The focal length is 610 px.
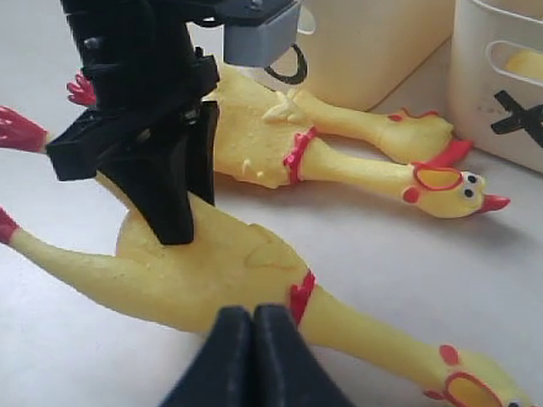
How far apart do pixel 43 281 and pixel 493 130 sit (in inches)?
15.19

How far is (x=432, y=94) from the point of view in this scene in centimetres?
59.7

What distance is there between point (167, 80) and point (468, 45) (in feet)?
0.88

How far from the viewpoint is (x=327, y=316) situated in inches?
13.29

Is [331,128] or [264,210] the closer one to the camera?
[264,210]

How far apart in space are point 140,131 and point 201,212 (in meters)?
0.06

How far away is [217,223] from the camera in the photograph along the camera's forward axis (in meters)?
0.33

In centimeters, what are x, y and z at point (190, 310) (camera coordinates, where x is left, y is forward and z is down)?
(4.2, 31.9, 5.6)

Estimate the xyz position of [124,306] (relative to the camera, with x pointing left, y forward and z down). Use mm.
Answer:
(78, 322, 55)

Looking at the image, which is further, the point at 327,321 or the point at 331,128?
the point at 331,128

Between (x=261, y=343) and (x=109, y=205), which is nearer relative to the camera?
(x=261, y=343)

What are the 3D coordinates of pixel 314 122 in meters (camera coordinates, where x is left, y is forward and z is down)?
(-0.039, 0.555, -0.074)

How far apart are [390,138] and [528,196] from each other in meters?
0.12

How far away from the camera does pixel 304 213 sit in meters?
0.51

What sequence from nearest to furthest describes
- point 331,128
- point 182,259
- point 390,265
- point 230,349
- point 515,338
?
point 230,349 < point 182,259 < point 515,338 < point 390,265 < point 331,128

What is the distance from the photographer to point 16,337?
45.3 cm

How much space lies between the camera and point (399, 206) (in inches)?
19.91

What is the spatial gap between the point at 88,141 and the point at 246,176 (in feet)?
0.79

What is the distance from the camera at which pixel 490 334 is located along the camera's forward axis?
42.3 cm

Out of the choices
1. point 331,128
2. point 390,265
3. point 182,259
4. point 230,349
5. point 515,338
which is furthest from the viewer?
point 331,128

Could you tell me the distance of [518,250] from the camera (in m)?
0.47

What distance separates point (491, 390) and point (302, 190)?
0.23 meters

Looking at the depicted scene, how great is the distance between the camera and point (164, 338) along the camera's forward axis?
441 millimetres
